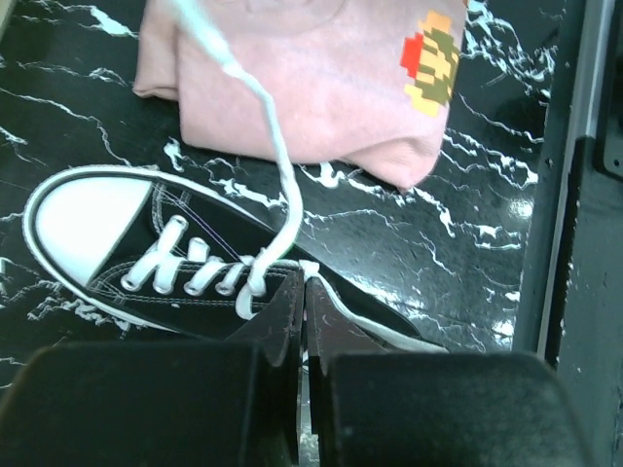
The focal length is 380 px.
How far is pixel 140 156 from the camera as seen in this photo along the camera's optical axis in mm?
253

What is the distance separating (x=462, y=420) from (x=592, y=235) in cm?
37.9

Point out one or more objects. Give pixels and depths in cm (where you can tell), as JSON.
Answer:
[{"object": "pink cloth", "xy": [311, 88], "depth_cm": 25.9}, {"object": "shoe", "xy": [92, 219], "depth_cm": 20.4}, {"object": "white lace", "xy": [279, 146]}, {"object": "eyelets", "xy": [192, 289], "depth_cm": 20.0}]

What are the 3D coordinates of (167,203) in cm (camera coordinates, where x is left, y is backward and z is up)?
(8.4, -21.9, 1.9)

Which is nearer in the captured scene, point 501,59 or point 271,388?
point 271,388

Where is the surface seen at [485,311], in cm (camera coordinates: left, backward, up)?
(-13.6, -29.7, -5.9)

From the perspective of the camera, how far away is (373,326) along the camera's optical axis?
212mm

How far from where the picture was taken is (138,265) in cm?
19.7

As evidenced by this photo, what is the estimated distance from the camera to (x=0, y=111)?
23.7 cm

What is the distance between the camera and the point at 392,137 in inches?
10.58

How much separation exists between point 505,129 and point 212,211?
0.259m

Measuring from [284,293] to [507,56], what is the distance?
13.30 inches

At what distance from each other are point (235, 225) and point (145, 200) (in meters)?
0.053

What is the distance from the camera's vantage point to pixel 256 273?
0.634ft

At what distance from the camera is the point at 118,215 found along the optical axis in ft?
0.680

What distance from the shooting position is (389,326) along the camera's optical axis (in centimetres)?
22.9

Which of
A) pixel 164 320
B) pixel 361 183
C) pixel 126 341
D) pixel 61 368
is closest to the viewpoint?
pixel 61 368

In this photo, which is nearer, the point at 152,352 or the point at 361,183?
the point at 152,352
